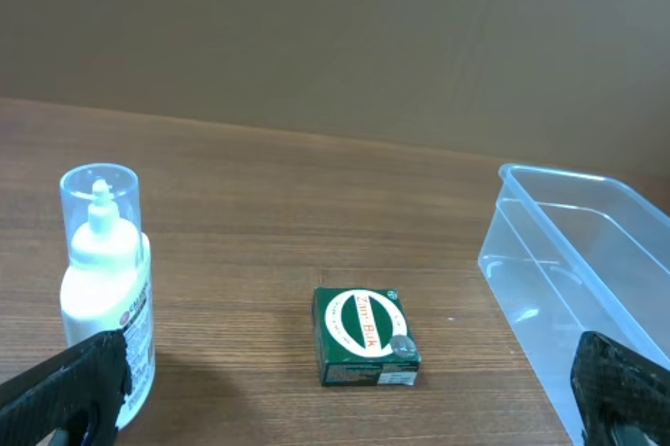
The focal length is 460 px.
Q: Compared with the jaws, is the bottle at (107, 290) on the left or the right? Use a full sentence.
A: To center on the bottle at (107, 290), the arm must translate left.
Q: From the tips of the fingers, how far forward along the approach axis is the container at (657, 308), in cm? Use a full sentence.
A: Depth-wise, along the approach, the container at (657, 308) lies in front of the fingers by 22.6cm.
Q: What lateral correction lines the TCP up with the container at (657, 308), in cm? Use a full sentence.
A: The lateral shift required before the jaws line up with the container at (657, 308) is 24.9cm to the right.
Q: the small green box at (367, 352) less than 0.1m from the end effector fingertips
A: No.
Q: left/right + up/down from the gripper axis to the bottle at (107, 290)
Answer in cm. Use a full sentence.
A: To line the gripper up with the bottle at (107, 290) in its own frame, it should move 10.5cm to the left and 5.2cm down.
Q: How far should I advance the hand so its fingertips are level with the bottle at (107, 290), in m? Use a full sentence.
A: Counting only the direction the gripper points, the bottle at (107, 290) is ahead of the jaw tips by 0.086m.
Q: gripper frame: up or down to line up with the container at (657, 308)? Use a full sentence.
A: In gripper coordinates, pointing straight at the container at (657, 308) requires the gripper to move down.
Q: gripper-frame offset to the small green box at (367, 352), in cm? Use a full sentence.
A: In the end effector's own frame, reaching the small green box at (367, 352) takes a move of 0.8cm to the right, 14.4cm down and 14.3cm forward.
